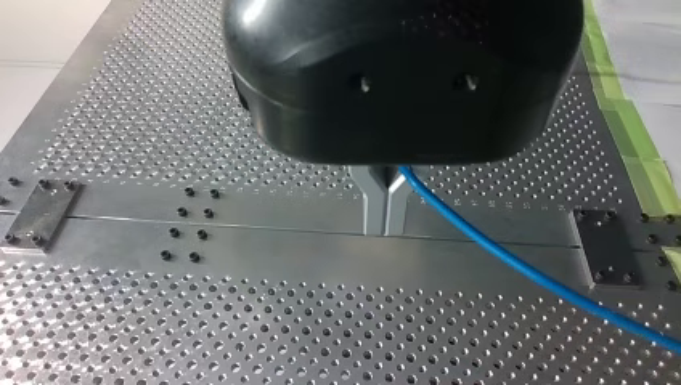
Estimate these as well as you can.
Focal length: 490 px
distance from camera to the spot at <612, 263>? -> 20.4 in
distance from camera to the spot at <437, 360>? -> 17.8 in
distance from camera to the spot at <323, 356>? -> 17.8 in
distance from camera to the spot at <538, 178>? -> 23.6 in
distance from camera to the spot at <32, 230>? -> 21.0 in
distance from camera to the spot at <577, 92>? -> 28.0 in
